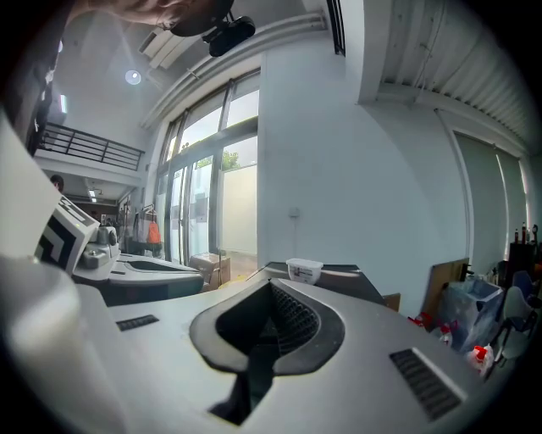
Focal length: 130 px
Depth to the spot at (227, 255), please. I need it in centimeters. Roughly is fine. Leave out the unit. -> 182
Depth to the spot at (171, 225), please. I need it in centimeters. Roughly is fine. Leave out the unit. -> 257
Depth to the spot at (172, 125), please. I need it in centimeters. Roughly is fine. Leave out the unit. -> 317
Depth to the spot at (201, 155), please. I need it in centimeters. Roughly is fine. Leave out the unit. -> 228
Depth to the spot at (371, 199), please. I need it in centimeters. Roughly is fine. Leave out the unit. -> 90
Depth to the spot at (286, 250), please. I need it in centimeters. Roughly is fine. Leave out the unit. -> 117
